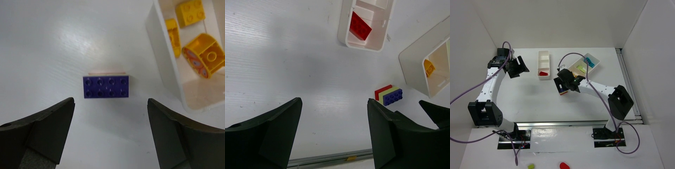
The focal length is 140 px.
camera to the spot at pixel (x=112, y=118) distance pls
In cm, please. about 24.9 centimeters
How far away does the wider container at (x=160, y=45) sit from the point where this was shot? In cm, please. about 17.4 centimeters
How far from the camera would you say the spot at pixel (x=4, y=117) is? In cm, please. about 24.4 centimeters
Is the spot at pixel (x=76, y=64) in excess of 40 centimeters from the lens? nope
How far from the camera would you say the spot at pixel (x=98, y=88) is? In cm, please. about 19.0 centimeters
